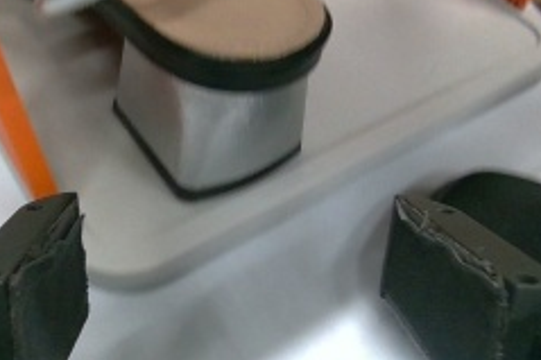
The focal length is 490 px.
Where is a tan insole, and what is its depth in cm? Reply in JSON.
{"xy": [234, 12], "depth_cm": 12.7}
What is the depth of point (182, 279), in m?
0.151
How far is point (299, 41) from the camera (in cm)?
12.3
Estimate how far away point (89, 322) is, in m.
0.141
